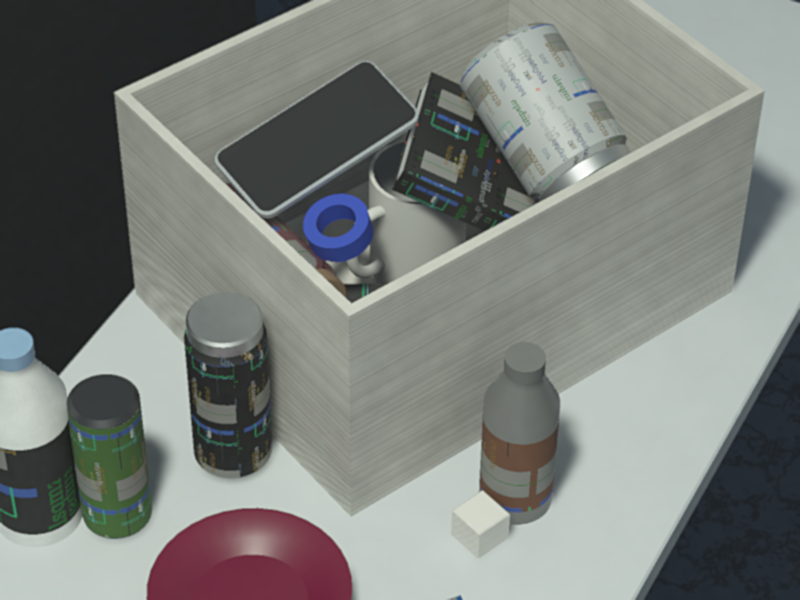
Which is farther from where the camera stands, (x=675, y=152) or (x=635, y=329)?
(x=635, y=329)

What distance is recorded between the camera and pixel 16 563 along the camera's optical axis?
1.676m

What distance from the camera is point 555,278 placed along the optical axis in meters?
1.695

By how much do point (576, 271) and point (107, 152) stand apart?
2.564ft

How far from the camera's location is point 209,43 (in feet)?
8.097

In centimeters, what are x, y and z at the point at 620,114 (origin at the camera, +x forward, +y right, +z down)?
(188.6, 18.6, -15.6)

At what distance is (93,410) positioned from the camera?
5.264 feet

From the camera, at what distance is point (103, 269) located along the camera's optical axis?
2425 millimetres

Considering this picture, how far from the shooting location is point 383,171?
1.857 meters

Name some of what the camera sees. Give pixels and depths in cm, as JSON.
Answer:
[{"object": "jar", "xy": [542, 110], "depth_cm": 174.0}]

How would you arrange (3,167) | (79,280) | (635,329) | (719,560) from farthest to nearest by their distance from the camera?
(719,560) > (79,280) > (3,167) > (635,329)

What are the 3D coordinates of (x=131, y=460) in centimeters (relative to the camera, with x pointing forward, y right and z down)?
(163.4, -19.6, 11.7)

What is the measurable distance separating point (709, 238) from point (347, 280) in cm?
30.6

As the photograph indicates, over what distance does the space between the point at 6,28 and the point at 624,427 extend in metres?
0.713

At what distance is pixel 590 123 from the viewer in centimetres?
174.0

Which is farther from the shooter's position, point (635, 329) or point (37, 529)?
point (635, 329)

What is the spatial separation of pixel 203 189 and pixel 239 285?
0.079 m

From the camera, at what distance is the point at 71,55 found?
220.2 centimetres
